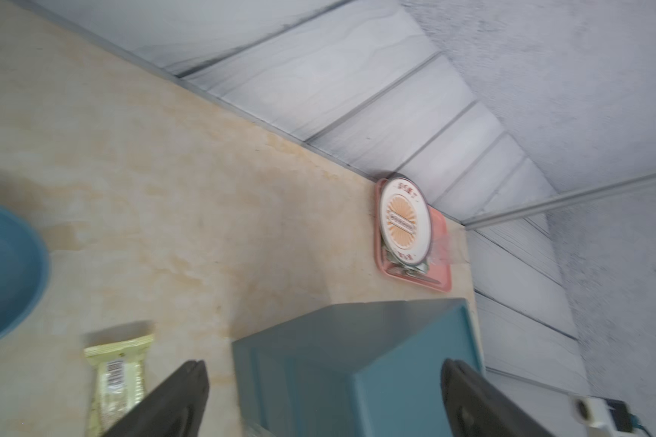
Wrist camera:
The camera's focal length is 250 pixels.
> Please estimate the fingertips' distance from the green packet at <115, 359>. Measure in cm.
approx. 26.0 cm
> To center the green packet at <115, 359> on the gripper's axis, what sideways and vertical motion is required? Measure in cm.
left by 19.6 cm and down by 13.7 cm
